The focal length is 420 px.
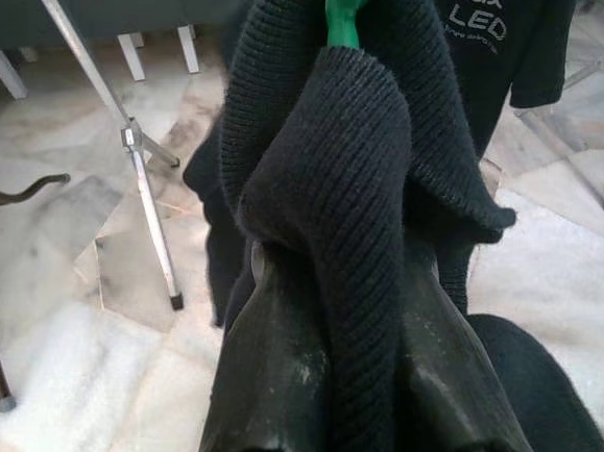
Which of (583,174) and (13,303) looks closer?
(13,303)

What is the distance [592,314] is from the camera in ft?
2.83

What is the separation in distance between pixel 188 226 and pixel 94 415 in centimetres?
43.5

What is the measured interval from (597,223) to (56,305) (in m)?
1.25

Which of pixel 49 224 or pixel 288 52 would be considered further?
pixel 49 224

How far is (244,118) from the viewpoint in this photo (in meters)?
0.08

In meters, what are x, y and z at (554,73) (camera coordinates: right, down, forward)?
(0.387, -0.234, 0.632)

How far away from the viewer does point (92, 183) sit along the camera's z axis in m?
1.10

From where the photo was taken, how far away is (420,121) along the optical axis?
0.07 meters

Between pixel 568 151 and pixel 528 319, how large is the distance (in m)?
0.58

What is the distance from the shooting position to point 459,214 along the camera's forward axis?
7.8 centimetres

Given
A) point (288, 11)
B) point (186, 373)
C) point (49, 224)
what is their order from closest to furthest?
point (288, 11) < point (186, 373) < point (49, 224)

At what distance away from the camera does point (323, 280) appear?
0.06 metres

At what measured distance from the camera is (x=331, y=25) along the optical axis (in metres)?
0.07

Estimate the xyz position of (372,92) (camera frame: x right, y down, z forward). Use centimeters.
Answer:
(1.0, -1.9, 5.9)

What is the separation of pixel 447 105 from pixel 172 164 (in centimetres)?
111.0

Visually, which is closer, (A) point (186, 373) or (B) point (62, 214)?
(A) point (186, 373)

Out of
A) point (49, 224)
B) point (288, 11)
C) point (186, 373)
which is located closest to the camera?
point (288, 11)

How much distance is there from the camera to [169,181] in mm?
1103

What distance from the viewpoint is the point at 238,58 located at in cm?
7.9

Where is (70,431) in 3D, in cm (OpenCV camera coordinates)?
(-41.3, 36.8, 74.8)

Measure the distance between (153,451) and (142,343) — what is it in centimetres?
20.1
